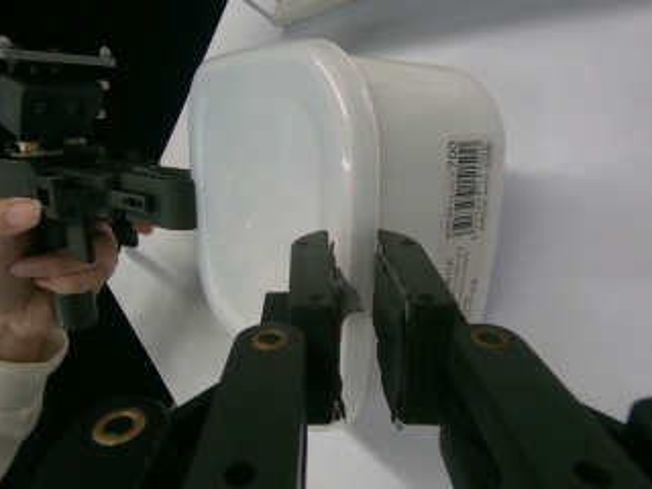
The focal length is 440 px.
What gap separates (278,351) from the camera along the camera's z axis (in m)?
0.07

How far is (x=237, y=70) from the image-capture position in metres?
0.17

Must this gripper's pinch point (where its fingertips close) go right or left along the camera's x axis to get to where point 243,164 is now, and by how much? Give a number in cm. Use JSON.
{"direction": "left", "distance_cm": 3.9}

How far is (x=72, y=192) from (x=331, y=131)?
0.16 metres

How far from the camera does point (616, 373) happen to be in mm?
130

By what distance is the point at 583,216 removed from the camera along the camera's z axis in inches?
5.90

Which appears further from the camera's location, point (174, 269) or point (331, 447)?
point (174, 269)

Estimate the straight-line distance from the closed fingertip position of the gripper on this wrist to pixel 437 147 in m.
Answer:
0.04

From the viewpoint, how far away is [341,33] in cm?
30.8

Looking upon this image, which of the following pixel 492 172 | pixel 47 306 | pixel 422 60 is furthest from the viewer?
pixel 47 306

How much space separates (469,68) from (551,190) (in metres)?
0.08

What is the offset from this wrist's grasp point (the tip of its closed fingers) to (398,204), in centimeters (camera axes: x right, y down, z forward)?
(1.4, -1.7, 0.8)

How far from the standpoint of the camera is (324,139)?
4.61 inches

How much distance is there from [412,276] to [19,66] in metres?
0.25

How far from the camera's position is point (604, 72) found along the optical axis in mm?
160

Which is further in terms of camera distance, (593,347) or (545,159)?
(545,159)

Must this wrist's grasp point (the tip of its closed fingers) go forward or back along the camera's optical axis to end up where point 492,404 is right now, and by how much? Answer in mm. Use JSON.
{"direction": "back", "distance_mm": 55}

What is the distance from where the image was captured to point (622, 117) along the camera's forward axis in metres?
0.15

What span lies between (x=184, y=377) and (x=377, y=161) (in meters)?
0.27

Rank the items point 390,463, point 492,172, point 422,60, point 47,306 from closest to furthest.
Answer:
1. point 492,172
2. point 390,463
3. point 422,60
4. point 47,306

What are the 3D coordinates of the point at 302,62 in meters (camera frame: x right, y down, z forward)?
(-0.006, -0.050, 0.121)

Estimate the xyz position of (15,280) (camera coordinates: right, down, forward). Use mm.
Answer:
(-191, 22, 265)

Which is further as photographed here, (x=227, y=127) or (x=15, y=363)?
(x=15, y=363)

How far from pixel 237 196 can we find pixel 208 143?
0.101 feet

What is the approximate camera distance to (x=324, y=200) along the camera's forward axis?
124 millimetres

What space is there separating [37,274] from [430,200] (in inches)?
9.55

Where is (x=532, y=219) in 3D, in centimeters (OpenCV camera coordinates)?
(7.5, -0.9, 16.3)
